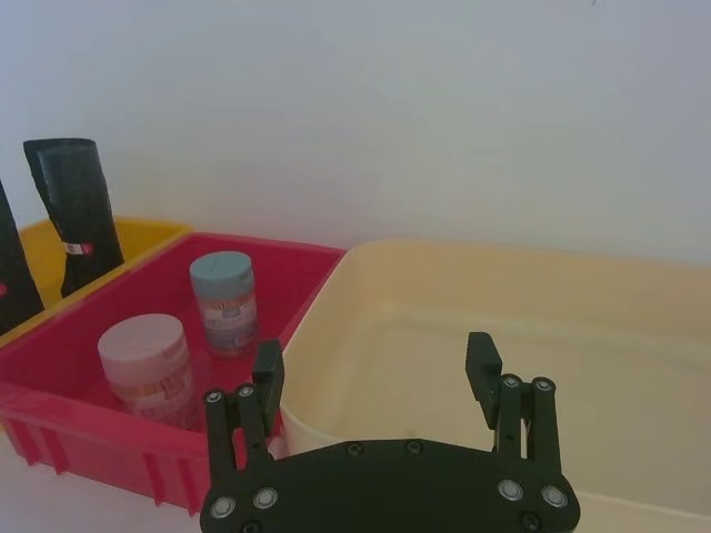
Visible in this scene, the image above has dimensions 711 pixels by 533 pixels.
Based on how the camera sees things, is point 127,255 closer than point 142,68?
No

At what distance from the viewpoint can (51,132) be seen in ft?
1.697

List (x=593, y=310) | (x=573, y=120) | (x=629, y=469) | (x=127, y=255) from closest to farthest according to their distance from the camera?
(x=629, y=469) → (x=573, y=120) → (x=593, y=310) → (x=127, y=255)

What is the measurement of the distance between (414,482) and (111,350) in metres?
0.211

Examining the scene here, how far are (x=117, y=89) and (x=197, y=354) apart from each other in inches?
12.01

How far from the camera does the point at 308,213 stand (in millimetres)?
456

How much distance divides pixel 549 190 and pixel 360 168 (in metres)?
0.169

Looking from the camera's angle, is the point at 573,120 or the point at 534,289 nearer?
the point at 573,120

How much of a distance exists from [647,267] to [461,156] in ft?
0.578

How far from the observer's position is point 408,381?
1.133 feet

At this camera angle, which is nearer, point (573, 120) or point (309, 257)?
point (573, 120)

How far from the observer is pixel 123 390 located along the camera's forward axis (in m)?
0.247

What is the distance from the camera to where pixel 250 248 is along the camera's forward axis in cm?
42.8

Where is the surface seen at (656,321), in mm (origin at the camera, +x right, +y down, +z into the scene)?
(250, 46, 362)

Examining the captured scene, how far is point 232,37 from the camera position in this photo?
398 millimetres

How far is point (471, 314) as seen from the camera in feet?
1.326

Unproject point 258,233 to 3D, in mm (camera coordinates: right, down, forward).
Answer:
(-110, -36, 486)

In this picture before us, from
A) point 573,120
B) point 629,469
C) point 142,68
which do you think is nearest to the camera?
point 629,469

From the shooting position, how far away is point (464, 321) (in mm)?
403

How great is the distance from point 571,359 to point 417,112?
0.245 m

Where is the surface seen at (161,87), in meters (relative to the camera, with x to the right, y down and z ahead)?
(-0.202, -0.185, 0.446)

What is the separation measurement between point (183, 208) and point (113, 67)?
16.0 centimetres

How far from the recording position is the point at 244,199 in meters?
0.474
